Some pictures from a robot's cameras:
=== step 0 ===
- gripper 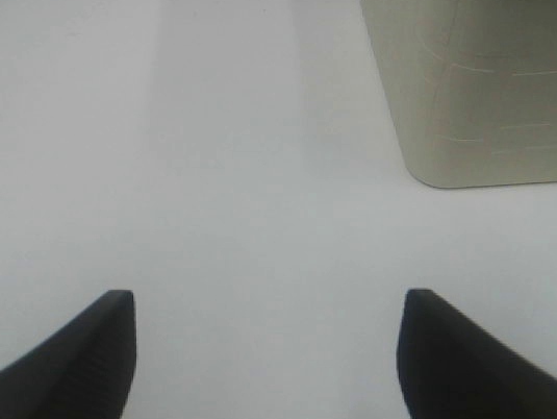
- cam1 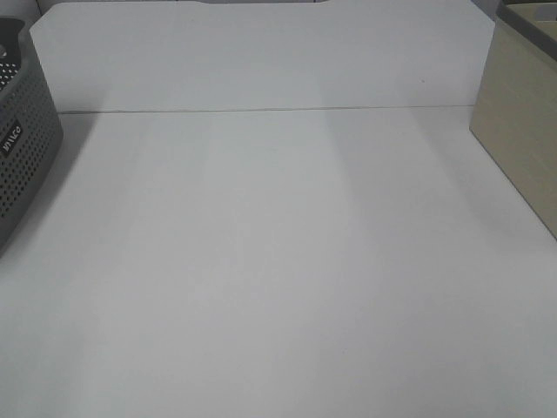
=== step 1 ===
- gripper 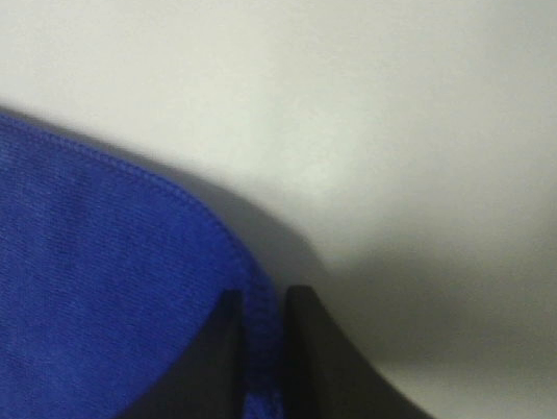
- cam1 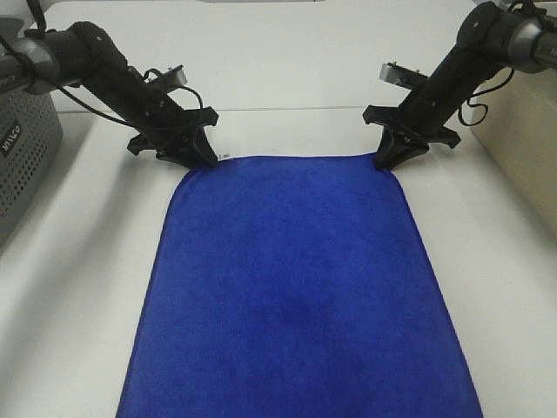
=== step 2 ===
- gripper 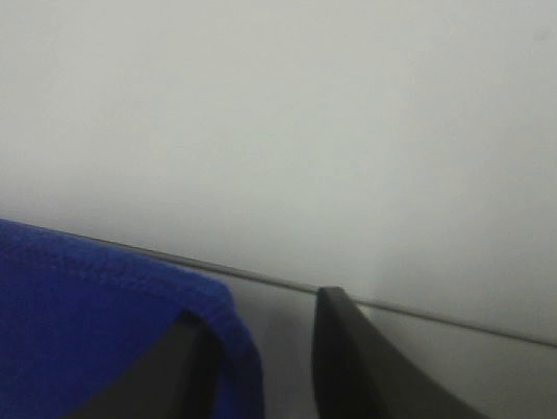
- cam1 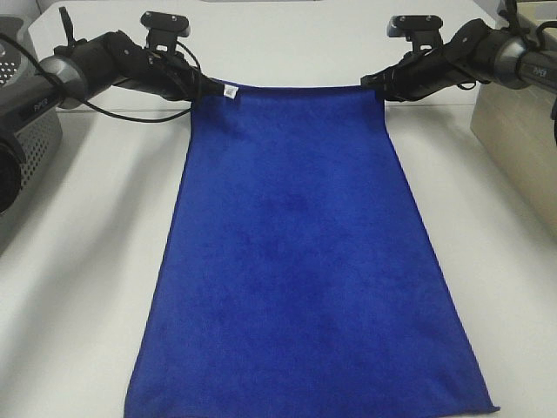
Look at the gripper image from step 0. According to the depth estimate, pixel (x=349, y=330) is 36.7 cm from the camera.
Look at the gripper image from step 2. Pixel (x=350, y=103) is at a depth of 21.7 cm.
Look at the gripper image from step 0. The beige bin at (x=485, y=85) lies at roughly 35.0 cm from the camera.
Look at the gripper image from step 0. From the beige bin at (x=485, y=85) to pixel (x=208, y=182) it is 23.3 cm.
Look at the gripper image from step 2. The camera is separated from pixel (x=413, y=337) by 17.1 cm.
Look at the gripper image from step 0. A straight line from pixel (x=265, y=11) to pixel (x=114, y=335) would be 57.5 cm long.
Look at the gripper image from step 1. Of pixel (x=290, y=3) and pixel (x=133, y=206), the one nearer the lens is pixel (x=290, y=3).
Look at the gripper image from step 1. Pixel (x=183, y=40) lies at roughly 12.5 cm from the camera.
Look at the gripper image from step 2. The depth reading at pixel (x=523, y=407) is 15.9 cm.
